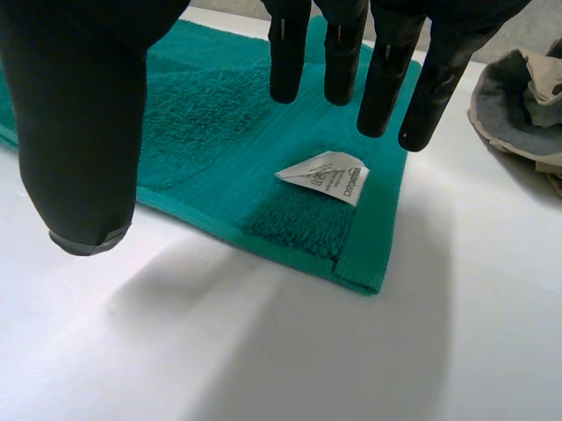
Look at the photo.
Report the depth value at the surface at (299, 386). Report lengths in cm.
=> 10.5
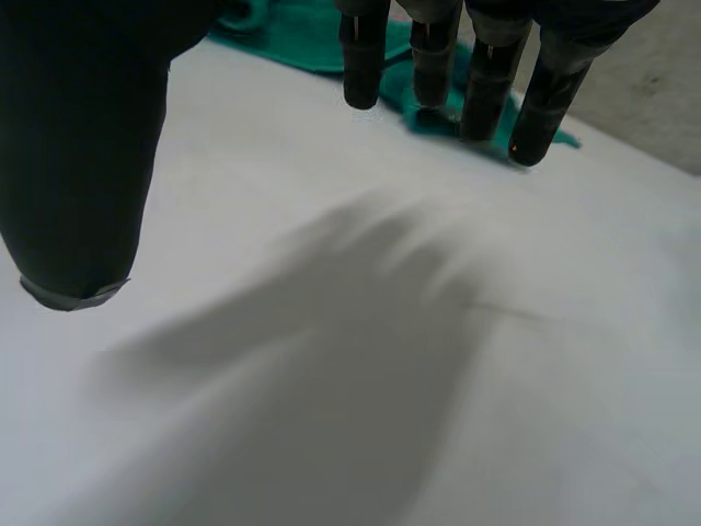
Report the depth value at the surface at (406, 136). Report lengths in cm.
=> 33.3
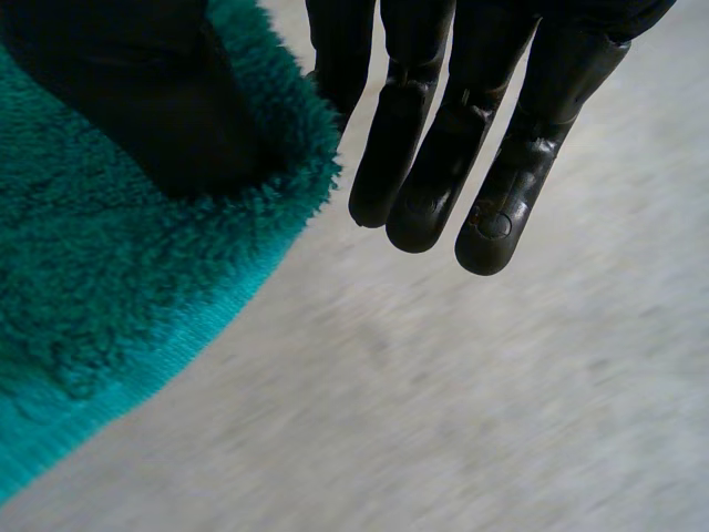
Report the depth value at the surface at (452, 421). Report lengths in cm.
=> 43.6
